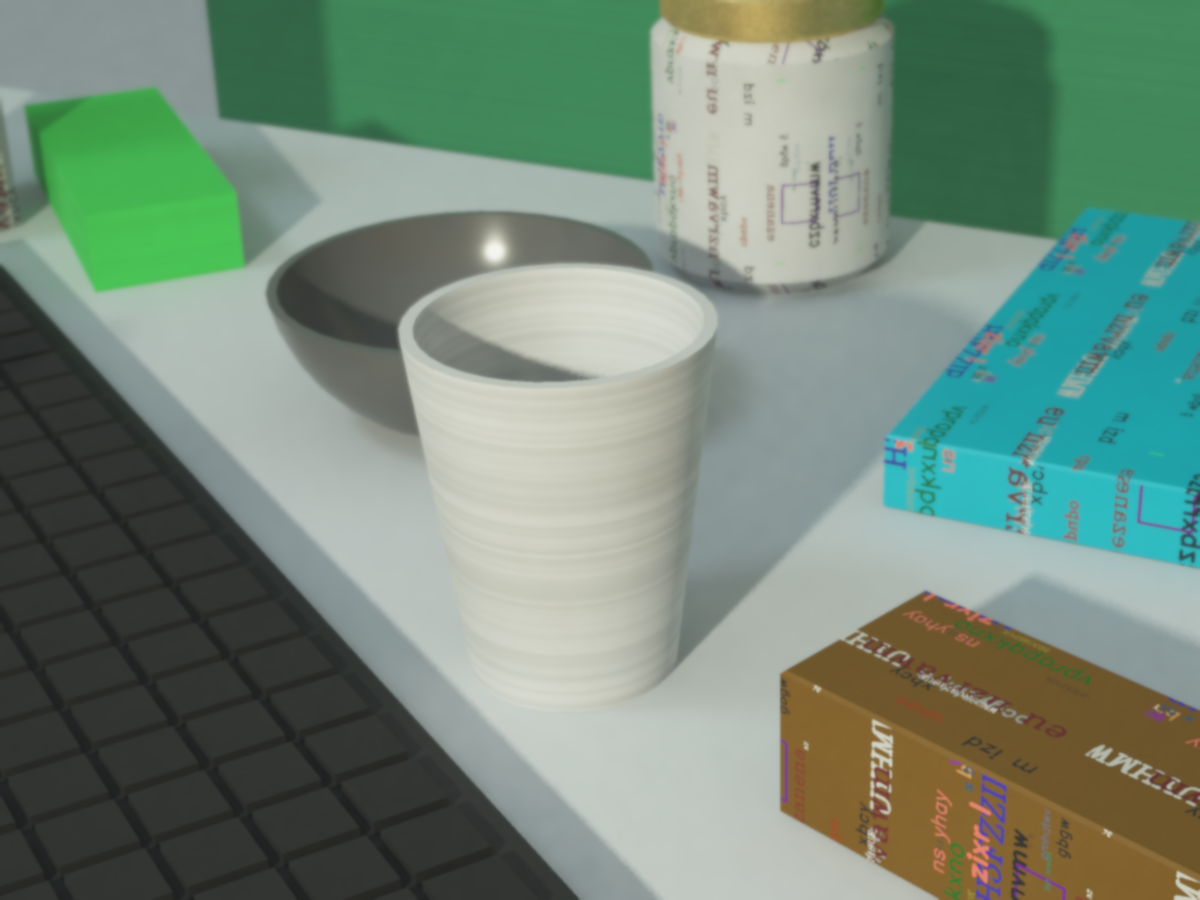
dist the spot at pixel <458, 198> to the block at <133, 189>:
4.8 inches
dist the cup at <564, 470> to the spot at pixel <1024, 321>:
8.6 inches
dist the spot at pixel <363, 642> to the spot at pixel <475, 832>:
4.2 inches
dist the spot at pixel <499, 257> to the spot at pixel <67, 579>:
7.7 inches
